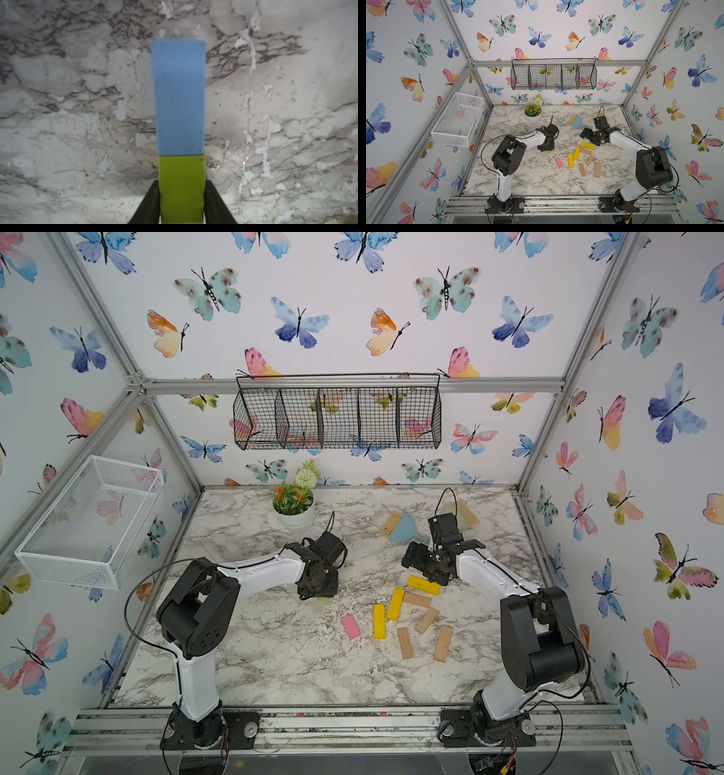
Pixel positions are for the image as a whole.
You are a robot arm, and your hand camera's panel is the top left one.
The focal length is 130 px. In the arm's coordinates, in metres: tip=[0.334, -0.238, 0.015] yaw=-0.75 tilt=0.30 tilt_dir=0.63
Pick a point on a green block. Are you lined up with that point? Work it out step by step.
Green block: pixel (182, 184)
Where the gripper would land: (180, 185)
Gap right in the picture ≈ 0.000 m
Gap up in the picture ≈ 0.011 m
Picture right, in the arm's axes = (cos(yaw), sin(yaw)) = (cos(-0.75), sin(-0.75)) = (0.732, -0.682)
Picture up, in the arm's axes = (-sin(yaw), cos(yaw)) = (0.682, 0.732)
Move = gap right × picture right + gap up × picture up = 0.000 × (0.732, -0.682) + 0.011 × (0.682, 0.732) = (0.008, 0.008) m
Target = tip + move = (0.334, -0.238) + (0.008, 0.008) = (0.342, -0.230) m
Distance to move = √(0.008² + 0.008²) = 0.011 m
Lined up (within 0.02 m)? 0.011 < 0.02, so yes
